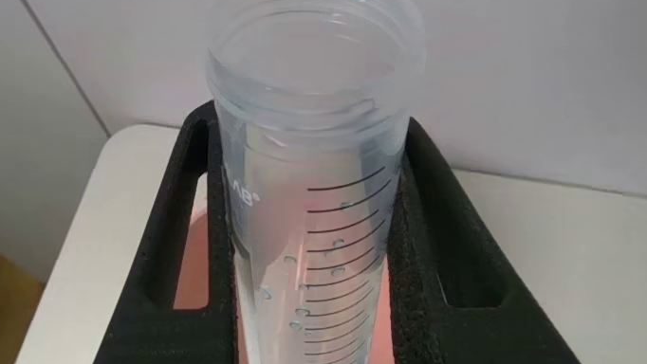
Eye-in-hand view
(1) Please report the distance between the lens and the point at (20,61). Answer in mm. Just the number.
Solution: 414
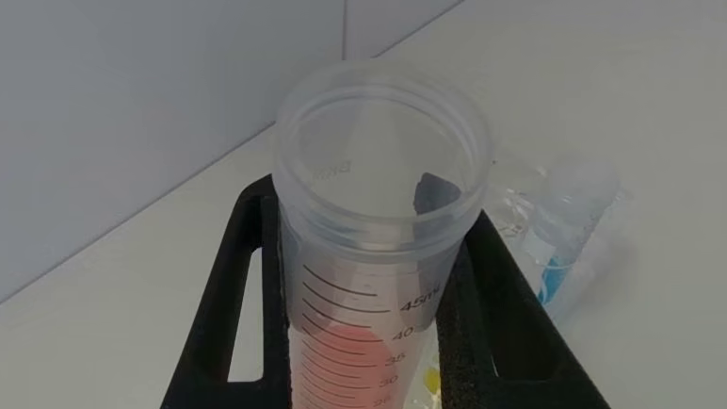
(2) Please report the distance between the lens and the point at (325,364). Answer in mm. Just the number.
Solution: 120
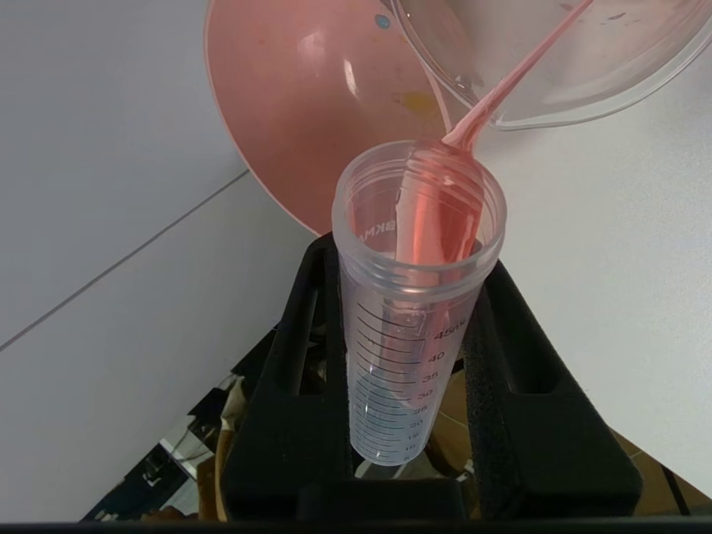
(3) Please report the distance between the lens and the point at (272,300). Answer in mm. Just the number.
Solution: 726
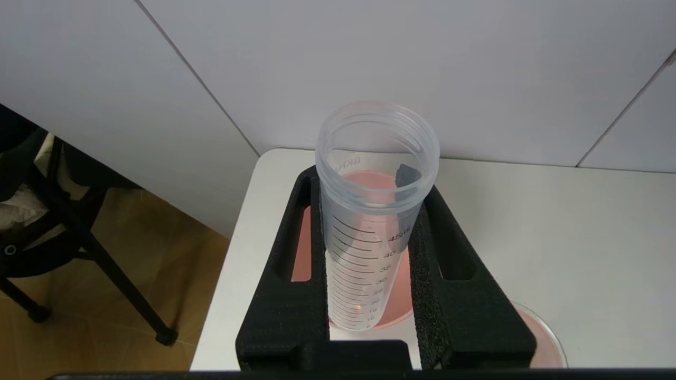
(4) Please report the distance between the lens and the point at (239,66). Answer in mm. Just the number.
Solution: 333
